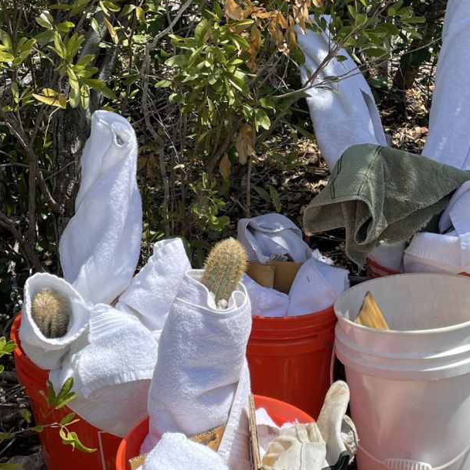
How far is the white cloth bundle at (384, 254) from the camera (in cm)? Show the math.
Edges: (367, 257), (403, 257)
True size ≈ 11.2 cm
Size in the image = 403 - 367 = 36 px
Focal length ≈ 920 px
Depth = focal length * true size / size in the image = 920 * 11.2 / 36 = 286.2 cm
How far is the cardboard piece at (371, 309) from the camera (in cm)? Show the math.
Edges: (365, 293), (387, 330)
True size ≈ 11.8 cm
Size in the image = sqrt((387 - 365)^2 + (330 - 293)^2) = 43 px
Depth = focal length * true size / size in the image = 920 * 11.8 / 43 = 252.5 cm
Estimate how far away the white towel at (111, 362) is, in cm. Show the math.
Edges: (141, 322), (81, 418)
True size ≈ 27.8 cm
Size in the image = sqrt((141 - 81)^2 + (418 - 322)^2) = 113 px
Depth = focal length * true size / size in the image = 920 * 27.8 / 113 = 226.3 cm
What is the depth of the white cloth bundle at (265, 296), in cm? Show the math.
Edges: (242, 282), (289, 306)
True size ≈ 15.1 cm
Size in the image = sqrt((289 - 242)^2 + (306 - 282)^2) = 53 px
Depth = focal length * true size / size in the image = 920 * 15.1 / 53 = 262.1 cm
